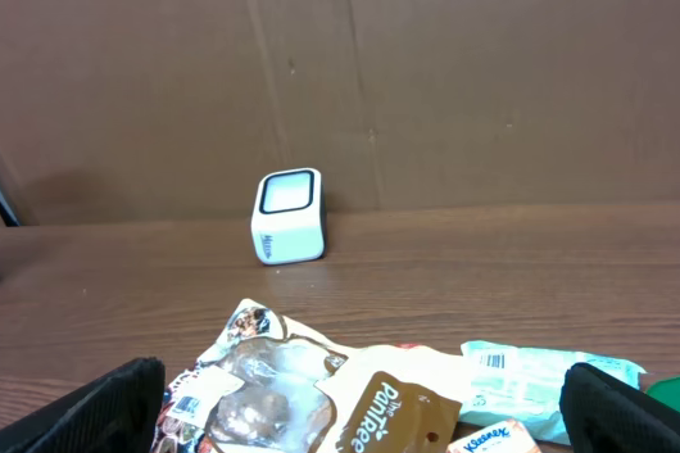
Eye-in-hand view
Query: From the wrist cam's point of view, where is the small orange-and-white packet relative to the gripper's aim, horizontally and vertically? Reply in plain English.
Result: Relative to where the gripper currently aims, the small orange-and-white packet lies 3.2 inches right and 5.7 inches down.
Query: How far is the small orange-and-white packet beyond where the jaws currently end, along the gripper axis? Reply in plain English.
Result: Looking down the gripper's axis, the fingertips are behind the small orange-and-white packet by 3.9 inches.
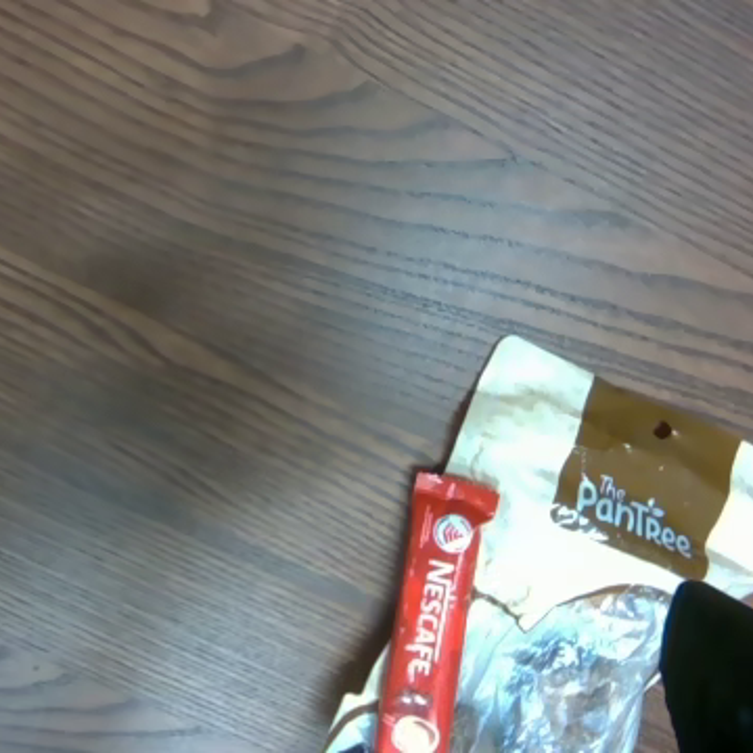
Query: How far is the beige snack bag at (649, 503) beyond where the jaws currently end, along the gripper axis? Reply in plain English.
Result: Looking down the gripper's axis, the fingertips are behind the beige snack bag by 6.2 inches.
